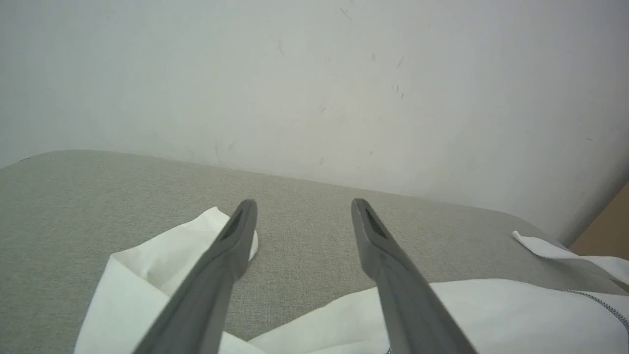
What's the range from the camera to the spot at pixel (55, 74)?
I'd estimate 18.9 inches.

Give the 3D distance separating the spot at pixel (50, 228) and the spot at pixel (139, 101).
They're about 14.8 inches apart.

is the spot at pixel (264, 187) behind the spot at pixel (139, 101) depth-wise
no

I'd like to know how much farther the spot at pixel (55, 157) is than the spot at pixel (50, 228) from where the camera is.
5.3 inches behind.

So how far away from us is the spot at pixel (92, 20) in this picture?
Roughly 17.5 inches.

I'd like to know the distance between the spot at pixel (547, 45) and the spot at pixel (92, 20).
~39.6 inches

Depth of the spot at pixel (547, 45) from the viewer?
Depth: 22.0 inches.

